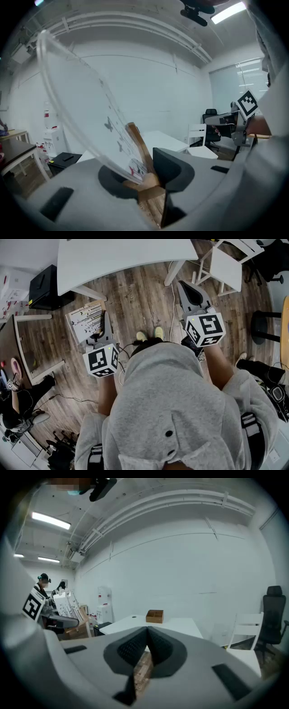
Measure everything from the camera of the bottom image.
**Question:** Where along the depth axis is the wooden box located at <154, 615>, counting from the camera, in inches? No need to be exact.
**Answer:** About 31in from the camera.

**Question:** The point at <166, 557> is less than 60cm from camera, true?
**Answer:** no

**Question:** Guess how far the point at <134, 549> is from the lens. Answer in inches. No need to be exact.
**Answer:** Maybe 53in.

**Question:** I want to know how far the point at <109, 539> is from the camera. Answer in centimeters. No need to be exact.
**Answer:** About 182cm.

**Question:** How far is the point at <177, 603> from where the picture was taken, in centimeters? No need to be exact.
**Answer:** The camera is 101cm from the point at <177, 603>.

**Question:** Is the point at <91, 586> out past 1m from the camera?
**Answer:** yes

